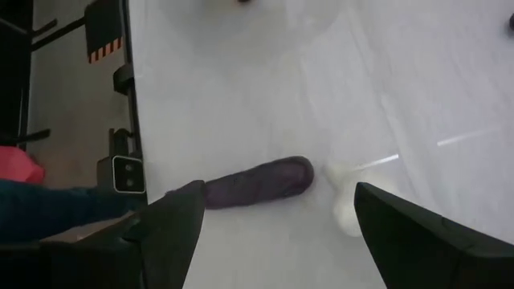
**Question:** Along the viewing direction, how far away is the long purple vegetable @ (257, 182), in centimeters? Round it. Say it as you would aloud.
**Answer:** twenty-three centimetres

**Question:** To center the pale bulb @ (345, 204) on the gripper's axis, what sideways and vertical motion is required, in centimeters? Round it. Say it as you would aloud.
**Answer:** right: seven centimetres / down: eight centimetres

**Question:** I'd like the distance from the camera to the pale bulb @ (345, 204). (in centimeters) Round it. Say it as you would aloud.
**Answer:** twenty-four centimetres

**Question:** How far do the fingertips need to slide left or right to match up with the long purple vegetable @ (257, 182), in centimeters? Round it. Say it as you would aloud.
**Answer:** left: one centimetre

